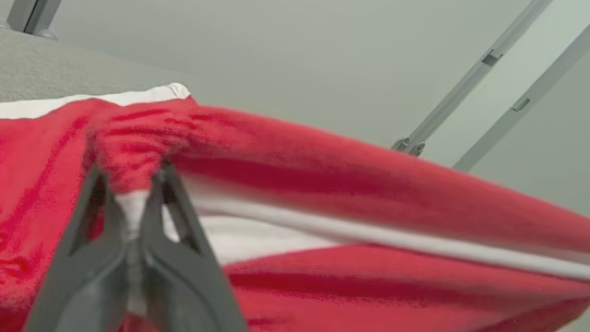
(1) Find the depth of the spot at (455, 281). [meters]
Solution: Approximately 0.165 metres
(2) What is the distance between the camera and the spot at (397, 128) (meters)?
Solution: Approximately 1.342 metres
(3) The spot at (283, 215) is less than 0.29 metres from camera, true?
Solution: Yes
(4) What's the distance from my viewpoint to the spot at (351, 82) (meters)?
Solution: Approximately 1.134 metres
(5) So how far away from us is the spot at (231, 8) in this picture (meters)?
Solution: Approximately 0.842 metres
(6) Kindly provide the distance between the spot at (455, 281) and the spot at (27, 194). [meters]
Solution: Approximately 0.142 metres
